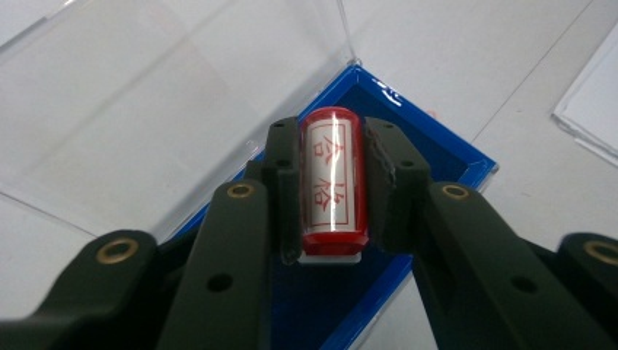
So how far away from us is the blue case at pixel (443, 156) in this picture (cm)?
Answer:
14.3 cm
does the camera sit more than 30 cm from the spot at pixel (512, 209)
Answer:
no
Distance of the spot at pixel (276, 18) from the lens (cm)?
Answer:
19.2 cm
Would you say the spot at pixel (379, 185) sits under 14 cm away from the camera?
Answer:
yes
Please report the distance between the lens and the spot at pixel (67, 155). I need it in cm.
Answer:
17.0 cm
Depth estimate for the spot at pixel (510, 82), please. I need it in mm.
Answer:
169 mm
